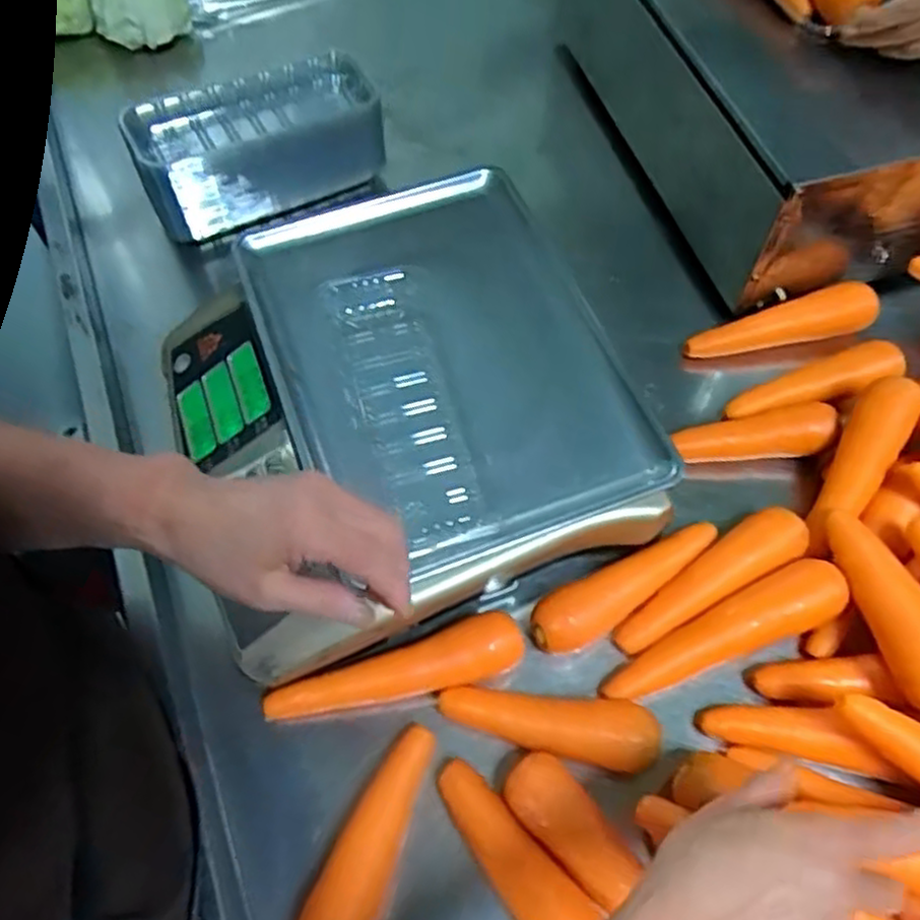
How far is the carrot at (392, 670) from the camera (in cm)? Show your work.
Edges: (263, 713), (523, 635)
Physical size ≈ 19.1 cm
Size in pixels = √((523 - 263)² + (713 - 635)²) = 271 px
Focal length ≈ 760 px
Depth = focal length × physical size / size in pixels = 760 × 19.1 / 271 = 53.6 cm
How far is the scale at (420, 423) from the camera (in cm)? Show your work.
Edges: (217, 602), (662, 429)
Physical size ≈ 37.4 cm
Size in pixels = √((662 - 217)² + (602 - 429)²) = 477 px
Depth = focal length × physical size / size in pixels = 760 × 37.4 / 477 = 59.6 cm
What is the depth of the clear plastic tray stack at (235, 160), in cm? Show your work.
Edges: (140, 180), (381, 111)
Physical size ≈ 24.8 cm
Size in pixels = √((381 - 140)² + (180 - 111)²) = 251 px
Depth = focal length × physical size / size in pixels = 760 × 24.8 / 251 = 75.1 cm
